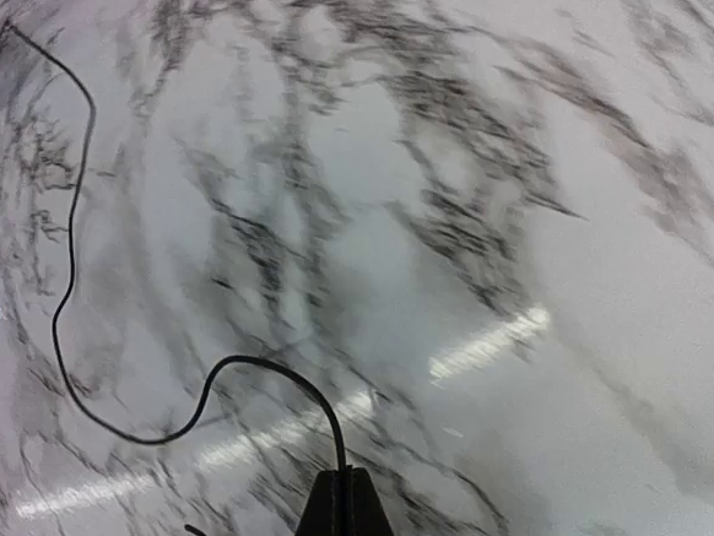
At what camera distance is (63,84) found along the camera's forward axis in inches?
7.75

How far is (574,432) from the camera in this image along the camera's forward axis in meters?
0.130

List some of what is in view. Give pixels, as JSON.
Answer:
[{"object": "thin black cable", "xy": [71, 244]}]

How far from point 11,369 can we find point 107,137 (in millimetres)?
129

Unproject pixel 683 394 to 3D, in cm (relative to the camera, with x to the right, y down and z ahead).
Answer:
(12.9, 4.9, 12.7)

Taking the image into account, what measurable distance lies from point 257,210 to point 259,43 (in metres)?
0.089

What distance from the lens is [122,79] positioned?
189mm

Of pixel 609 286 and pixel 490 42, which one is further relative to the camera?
pixel 490 42

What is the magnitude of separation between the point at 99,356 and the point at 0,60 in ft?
0.885

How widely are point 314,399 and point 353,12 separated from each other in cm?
17.3

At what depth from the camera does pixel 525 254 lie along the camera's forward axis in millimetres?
146

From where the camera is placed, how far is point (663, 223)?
0.466ft

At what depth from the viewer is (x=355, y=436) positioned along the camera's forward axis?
0.139 meters

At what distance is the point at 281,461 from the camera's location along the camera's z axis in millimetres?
140

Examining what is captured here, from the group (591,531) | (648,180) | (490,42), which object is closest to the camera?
(591,531)

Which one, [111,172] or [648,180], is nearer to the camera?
[648,180]

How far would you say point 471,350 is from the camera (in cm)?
14.1

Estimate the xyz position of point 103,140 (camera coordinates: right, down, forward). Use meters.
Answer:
(-0.127, -0.065, 0.181)
